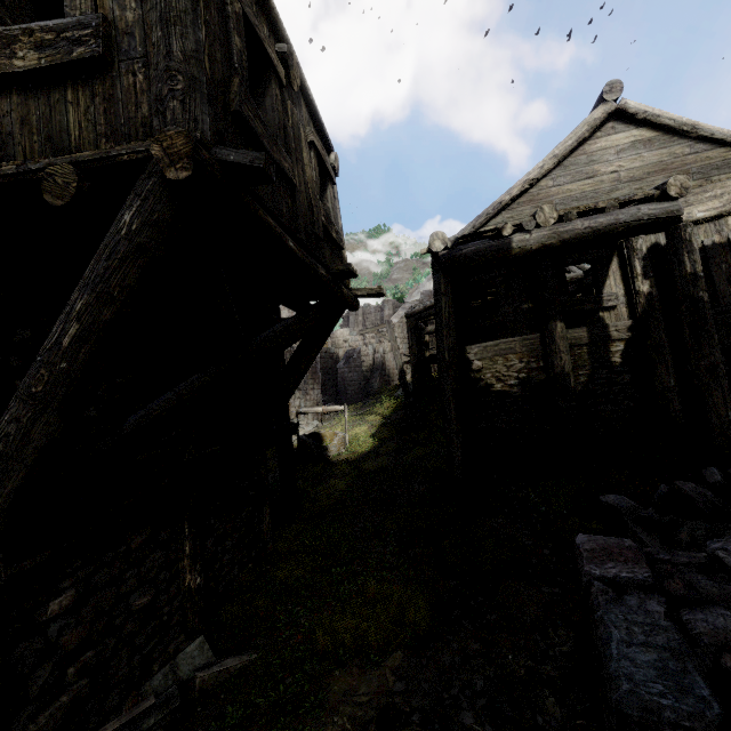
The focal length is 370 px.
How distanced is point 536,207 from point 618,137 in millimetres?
2350

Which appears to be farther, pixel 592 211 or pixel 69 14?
pixel 592 211

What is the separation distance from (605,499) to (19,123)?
8257mm

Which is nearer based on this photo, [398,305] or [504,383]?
[504,383]

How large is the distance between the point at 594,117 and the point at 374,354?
24145mm

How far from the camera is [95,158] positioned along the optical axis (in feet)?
8.29

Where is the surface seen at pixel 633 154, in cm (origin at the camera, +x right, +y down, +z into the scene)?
(657, -517, 897)

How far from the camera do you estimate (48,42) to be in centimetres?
263

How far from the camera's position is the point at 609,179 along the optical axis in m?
9.15

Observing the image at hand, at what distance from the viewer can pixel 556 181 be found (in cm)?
942

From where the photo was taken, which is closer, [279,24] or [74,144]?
[74,144]

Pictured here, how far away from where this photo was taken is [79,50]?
258cm

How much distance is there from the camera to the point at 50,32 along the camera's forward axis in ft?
8.64

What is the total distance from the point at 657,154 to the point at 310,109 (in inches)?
339

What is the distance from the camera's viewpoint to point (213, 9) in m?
2.94

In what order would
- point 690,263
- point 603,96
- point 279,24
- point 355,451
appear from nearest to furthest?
point 279,24, point 690,263, point 603,96, point 355,451

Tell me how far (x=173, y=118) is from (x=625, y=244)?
32.8 ft

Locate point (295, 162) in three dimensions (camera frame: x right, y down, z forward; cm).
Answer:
(-88, -254, 457)

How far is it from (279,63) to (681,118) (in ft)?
31.9

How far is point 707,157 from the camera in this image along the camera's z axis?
8633 millimetres

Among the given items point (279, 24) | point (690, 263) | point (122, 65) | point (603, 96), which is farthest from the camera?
point (603, 96)

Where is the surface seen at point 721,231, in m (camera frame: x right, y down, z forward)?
(8.27, -3.12, 8.50)

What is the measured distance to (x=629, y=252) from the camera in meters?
8.77
